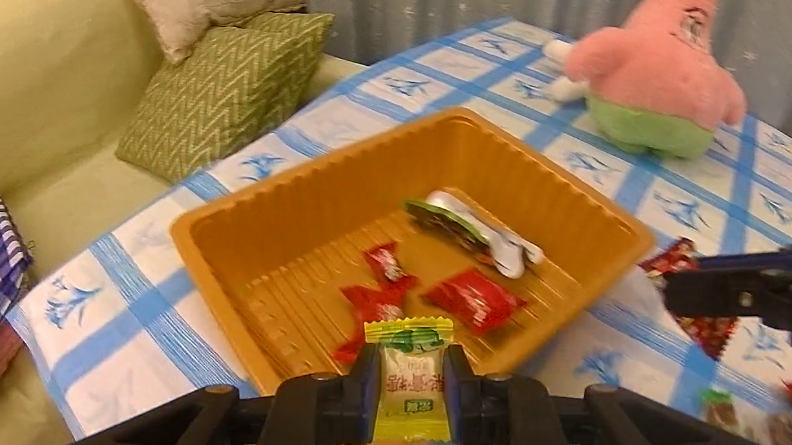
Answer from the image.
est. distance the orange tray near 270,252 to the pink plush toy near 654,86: 394 mm
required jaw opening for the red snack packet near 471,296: 34 mm
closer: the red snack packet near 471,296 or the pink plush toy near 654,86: the red snack packet
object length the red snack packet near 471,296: 52 mm
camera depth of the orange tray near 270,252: 350 mm
